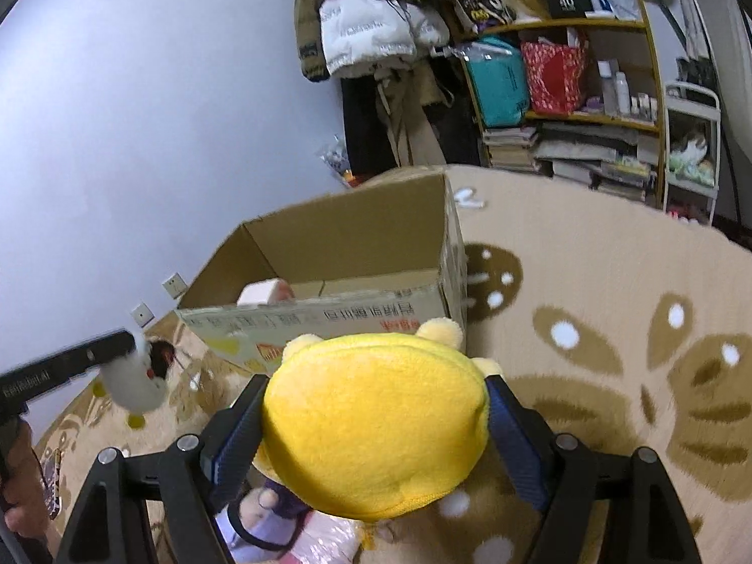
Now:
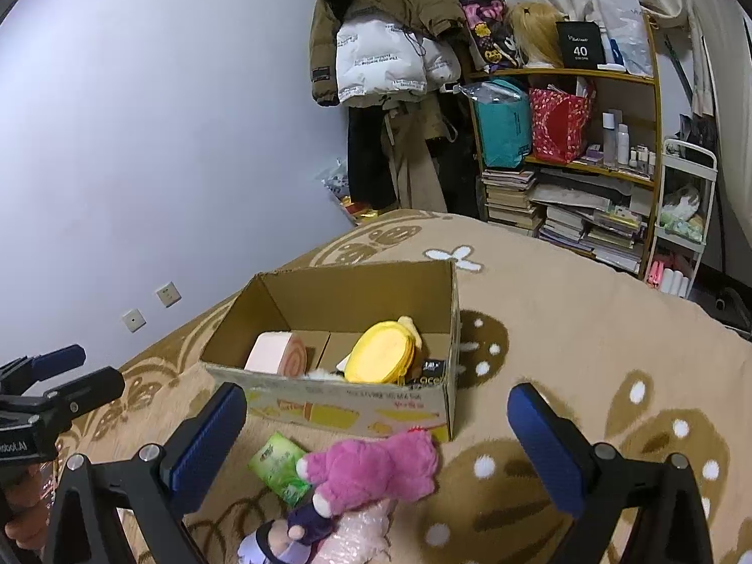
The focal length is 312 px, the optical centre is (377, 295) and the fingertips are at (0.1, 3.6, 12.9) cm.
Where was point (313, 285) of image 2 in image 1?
[299, 225]
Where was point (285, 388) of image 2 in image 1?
[259, 325]
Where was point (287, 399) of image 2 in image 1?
[266, 341]
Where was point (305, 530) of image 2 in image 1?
[279, 496]
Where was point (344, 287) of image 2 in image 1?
[332, 222]
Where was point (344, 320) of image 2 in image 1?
[337, 261]
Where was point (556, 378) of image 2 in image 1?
[581, 303]
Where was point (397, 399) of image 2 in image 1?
[385, 316]
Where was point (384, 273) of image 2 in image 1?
[373, 198]
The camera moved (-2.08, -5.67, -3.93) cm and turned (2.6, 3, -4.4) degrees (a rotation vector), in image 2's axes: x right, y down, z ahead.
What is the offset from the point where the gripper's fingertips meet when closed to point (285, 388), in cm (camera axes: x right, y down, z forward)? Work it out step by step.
In image 1: (259, 325)
Lens distortion: too large to triangulate
Estimated depth ≈ 25.1 cm
Right of the camera ≈ -7.9 cm
Down from the camera ≈ 8.0 cm
From the fingertips = (right, down, depth) − fingertips = (-7.9, 8.0, 25.1) − (0.1, 3.6, 12.9) = (-8.0, 4.4, 12.2) cm
Between the fingers? no
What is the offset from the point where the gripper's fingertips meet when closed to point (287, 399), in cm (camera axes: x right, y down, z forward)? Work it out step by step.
In image 1: (266, 341)
Lens distortion: too large to triangulate
Estimated depth ≈ 26.9 cm
Right of the camera ≈ -8.3 cm
Down from the camera ≈ 9.6 cm
From the fingertips = (right, down, depth) − fingertips = (-8.3, 9.6, 26.9) − (0.1, 3.6, 12.9) = (-8.4, 6.0, 14.0) cm
Between the fingers? no
